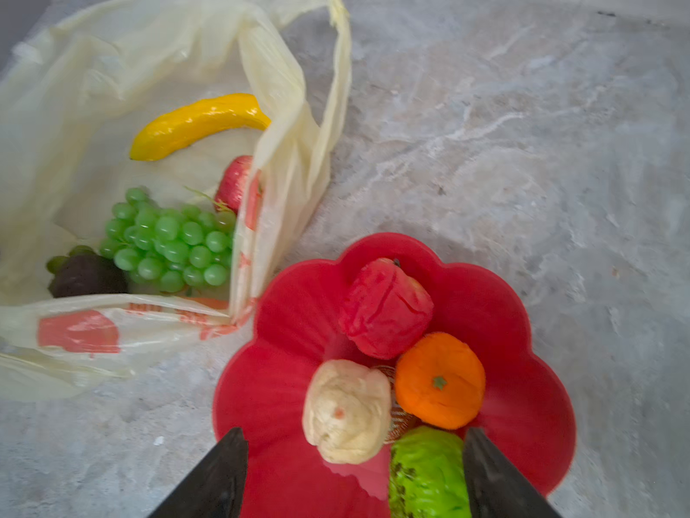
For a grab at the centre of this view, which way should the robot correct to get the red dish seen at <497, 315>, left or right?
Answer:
right
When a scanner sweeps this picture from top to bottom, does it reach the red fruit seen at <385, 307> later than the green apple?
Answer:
no
